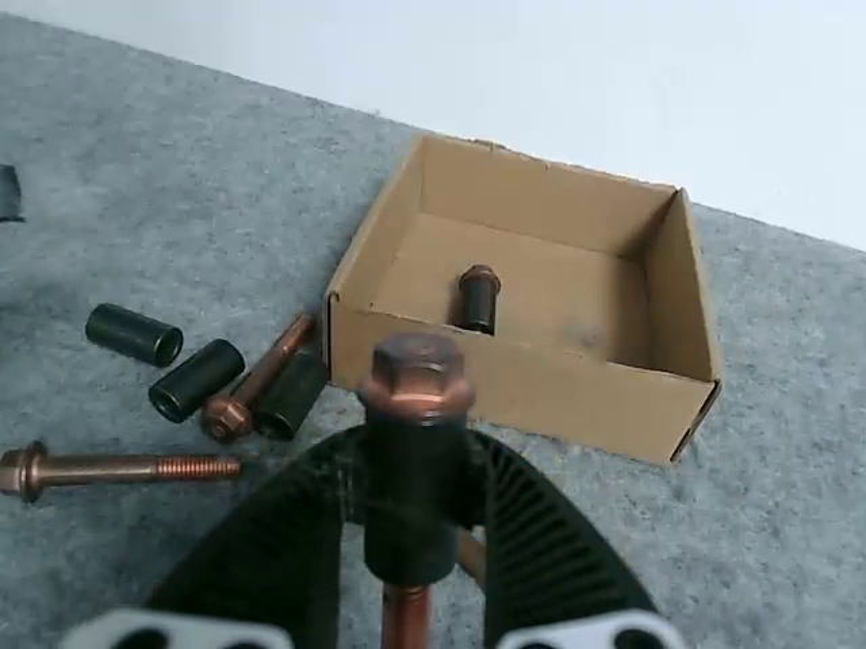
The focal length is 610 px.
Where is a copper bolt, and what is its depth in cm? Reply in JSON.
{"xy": [29, 469], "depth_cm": 20.2}
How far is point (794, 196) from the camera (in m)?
0.417
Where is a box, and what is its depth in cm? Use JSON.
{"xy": [482, 195], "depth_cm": 35.9}
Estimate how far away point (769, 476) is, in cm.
26.2
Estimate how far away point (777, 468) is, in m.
0.266
